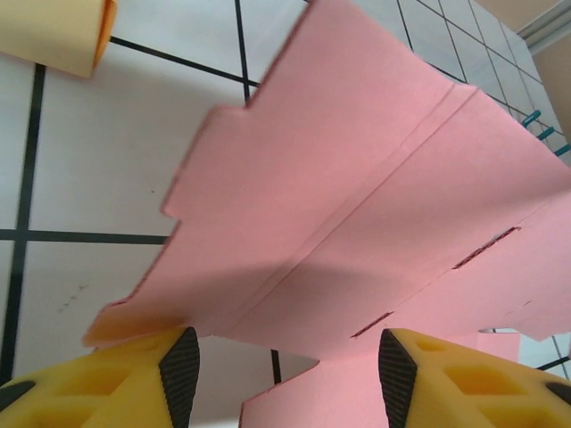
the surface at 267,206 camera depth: 2.8in.
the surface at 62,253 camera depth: 5.1in.
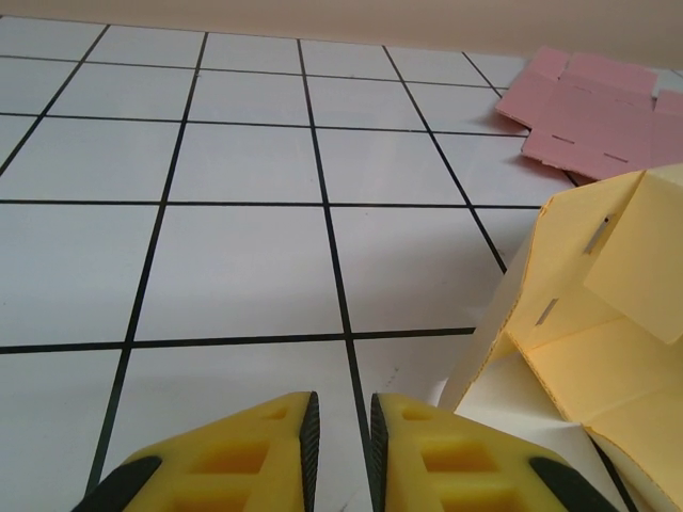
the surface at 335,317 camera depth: 8.3in.
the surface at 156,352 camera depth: 7.3in.
